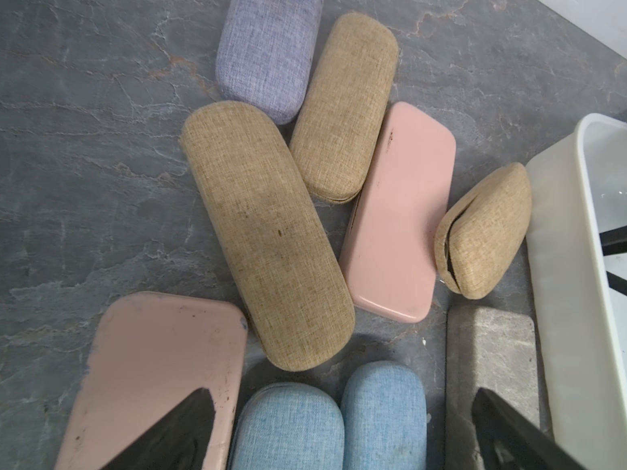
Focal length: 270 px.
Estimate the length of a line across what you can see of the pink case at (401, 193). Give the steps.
True size ~ 16.2 cm
Endpoints: (379, 314), (417, 109)
Apparent size = sqrt((417 - 379)**2 + (314 - 109)**2) = 208 px
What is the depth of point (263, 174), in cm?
15.9
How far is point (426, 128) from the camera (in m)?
0.23
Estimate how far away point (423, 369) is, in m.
0.22
